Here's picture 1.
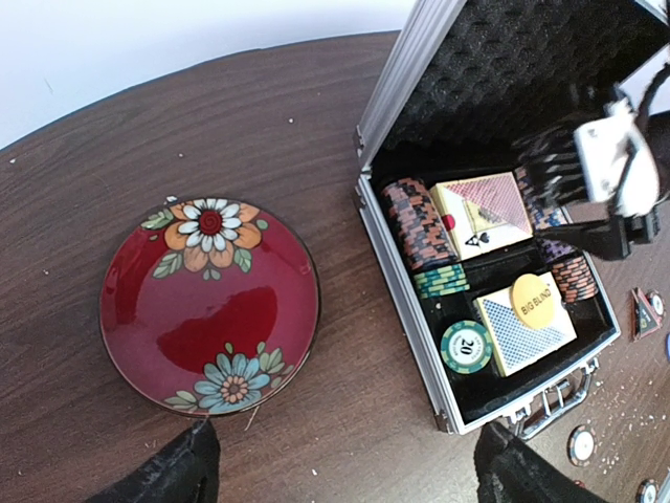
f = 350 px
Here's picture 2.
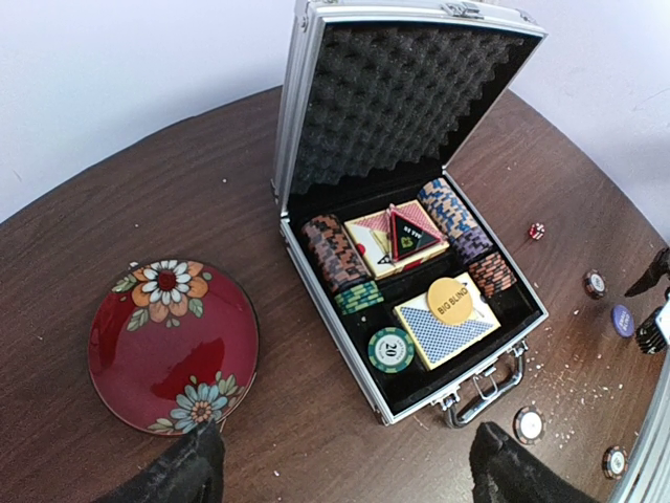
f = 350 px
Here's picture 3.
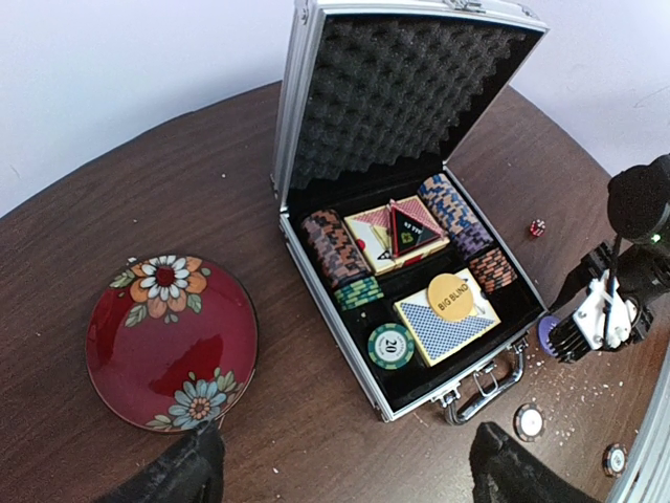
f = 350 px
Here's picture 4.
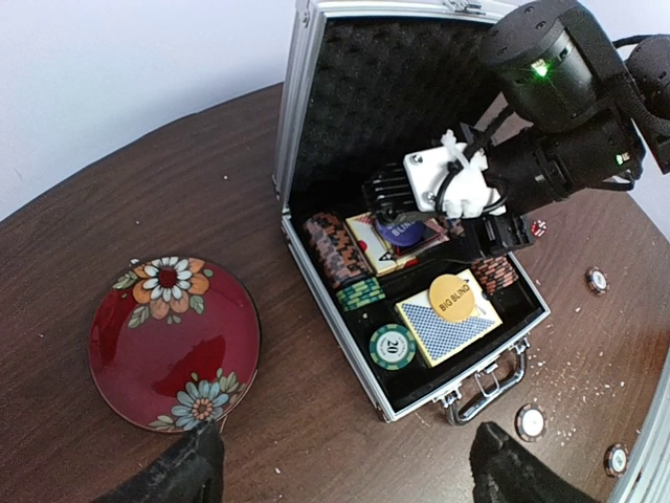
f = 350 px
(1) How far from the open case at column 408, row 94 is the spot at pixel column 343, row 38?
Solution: About 98 mm.
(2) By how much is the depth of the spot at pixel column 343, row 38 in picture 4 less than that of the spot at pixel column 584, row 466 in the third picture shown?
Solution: 95 mm.
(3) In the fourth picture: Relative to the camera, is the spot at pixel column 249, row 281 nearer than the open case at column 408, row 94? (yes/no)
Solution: No.
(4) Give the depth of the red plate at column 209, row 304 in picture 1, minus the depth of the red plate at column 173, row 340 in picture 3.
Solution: -39 mm.
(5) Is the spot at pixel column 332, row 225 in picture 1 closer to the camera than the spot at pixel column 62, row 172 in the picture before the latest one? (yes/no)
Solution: Yes.
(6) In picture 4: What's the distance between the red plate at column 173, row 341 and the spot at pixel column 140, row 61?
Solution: About 315 mm.
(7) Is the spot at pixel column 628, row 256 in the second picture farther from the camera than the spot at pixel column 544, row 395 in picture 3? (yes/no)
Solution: Yes.
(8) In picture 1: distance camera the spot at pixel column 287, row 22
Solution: About 353 mm.
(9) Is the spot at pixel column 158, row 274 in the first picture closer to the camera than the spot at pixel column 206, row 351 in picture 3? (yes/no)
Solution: Yes.
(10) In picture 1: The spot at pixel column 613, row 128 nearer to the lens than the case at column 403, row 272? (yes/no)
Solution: Yes.
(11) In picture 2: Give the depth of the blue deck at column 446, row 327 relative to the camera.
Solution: About 305 mm.
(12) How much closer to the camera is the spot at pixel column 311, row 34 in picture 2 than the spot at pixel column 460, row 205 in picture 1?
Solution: 128 mm.
